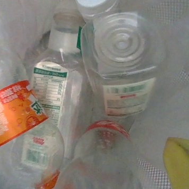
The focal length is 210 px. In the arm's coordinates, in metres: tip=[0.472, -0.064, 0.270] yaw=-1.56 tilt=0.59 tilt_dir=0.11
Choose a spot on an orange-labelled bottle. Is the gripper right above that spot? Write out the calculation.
Orange-labelled bottle: at (7, 112)
Going straight down, the gripper lands at: (77, 118)
Error right in the image ≈ -0.055 m
Error up in the image ≈ 0.010 m
Image right, in the arm's axes = (cos(yaw), sin(yaw)) = (cos(-1.56), sin(-1.56)) = (0.011, -1.000)
Image up, in the arm's axes = (-sin(yaw), cos(yaw)) = (1.000, 0.011)
Move = error right * image right + error up * image up = -0.055 * (0.011, -1.000) + 0.010 * (1.000, 0.011) = (0.009, 0.055) m
New position = tip + move = (0.472, -0.064) + (0.009, 0.055) = (0.481, -0.009) m
Distance to move = sqrt(0.009^2 + 0.055^2) = 0.056 m
Lined up (within 0.02 m)? 0.056 >= 0.02, so no
